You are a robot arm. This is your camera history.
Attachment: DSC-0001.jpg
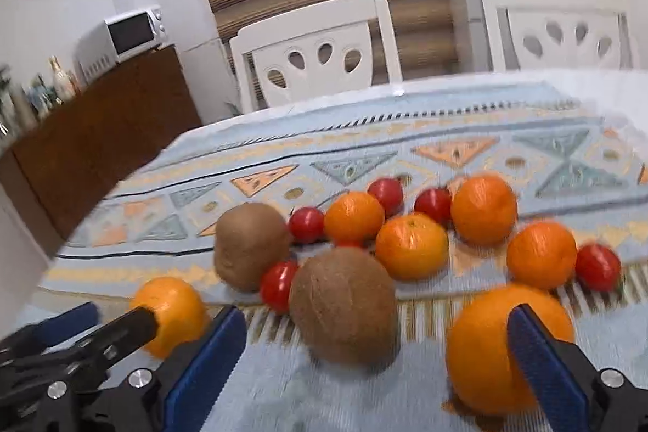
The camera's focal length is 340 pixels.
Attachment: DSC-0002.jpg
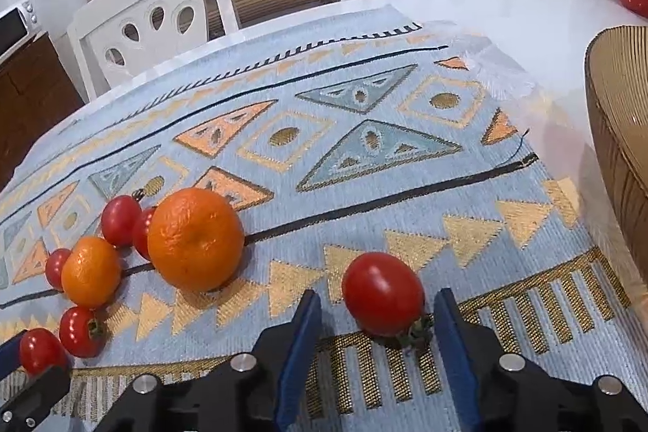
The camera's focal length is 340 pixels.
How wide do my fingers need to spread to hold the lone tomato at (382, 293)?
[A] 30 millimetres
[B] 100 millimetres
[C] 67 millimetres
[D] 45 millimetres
[A]
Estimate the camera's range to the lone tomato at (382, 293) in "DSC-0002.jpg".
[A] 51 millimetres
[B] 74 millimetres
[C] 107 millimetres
[C]
